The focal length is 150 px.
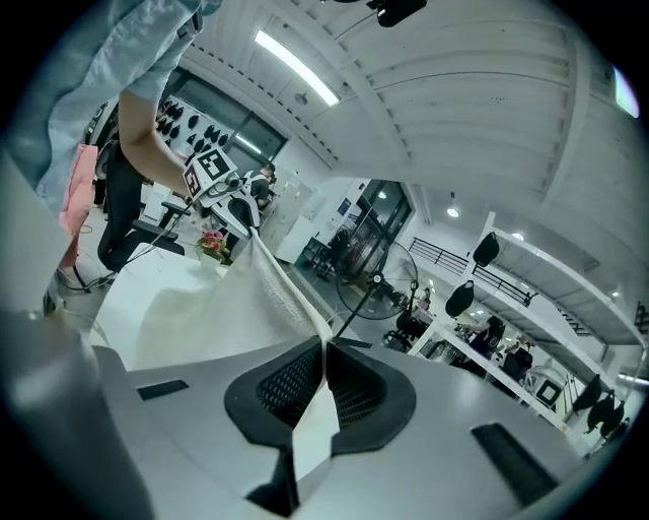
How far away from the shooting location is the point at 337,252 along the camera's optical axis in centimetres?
439.4

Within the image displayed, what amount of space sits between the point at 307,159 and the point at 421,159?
7.431ft

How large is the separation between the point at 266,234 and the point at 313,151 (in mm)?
2095

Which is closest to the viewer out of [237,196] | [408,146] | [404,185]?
[237,196]

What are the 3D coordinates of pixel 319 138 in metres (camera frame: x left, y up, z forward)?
(0.114, 2.623, 2.699)

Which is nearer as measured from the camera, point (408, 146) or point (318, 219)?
point (408, 146)

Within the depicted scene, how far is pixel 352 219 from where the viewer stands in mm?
4848

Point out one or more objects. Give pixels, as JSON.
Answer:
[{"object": "towel", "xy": [228, 306]}]

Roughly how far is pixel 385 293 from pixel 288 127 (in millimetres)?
3393

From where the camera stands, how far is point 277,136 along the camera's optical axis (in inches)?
104.76

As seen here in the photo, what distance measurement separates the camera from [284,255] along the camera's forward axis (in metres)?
3.20

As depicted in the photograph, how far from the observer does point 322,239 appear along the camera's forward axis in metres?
4.10

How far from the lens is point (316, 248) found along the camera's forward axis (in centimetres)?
408.1

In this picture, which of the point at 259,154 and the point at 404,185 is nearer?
the point at 259,154

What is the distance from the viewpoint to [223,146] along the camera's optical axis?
221.8 centimetres

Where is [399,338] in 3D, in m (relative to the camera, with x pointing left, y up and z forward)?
(-1.261, -1.290, 2.322)

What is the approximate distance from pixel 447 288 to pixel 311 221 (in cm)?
613.4

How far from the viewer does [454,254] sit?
5454mm
